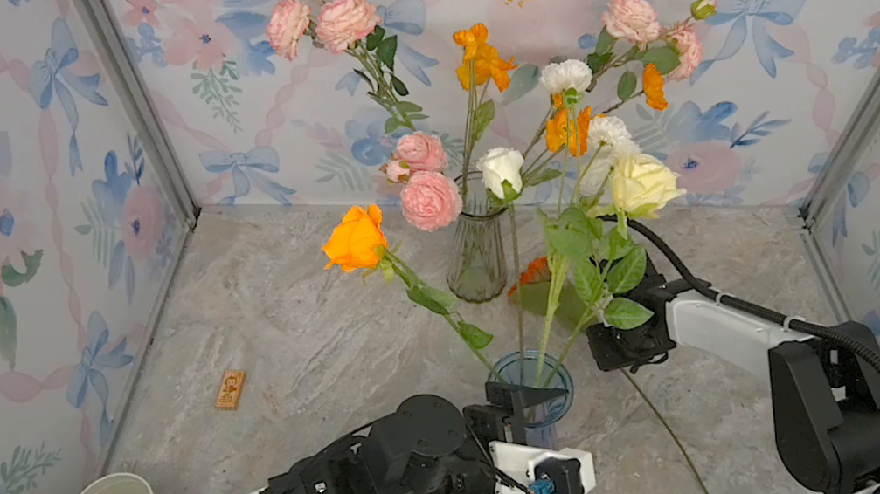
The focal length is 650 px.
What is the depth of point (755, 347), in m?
0.608
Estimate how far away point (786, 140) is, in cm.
115.1
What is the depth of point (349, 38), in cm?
76.6
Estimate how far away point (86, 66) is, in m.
0.949
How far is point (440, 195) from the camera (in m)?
0.777
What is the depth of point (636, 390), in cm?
99.4
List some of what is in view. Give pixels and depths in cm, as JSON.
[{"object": "clear grey glass vase", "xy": [476, 260], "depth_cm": 102.7}, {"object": "yellow poppy flower stem", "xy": [480, 65], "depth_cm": 86.3}, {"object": "pink carnation stem", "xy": [431, 199], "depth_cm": 77.6}, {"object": "small wooden block", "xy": [232, 383], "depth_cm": 98.7}]
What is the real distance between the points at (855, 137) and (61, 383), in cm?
129.2
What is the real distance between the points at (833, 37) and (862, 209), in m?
0.310
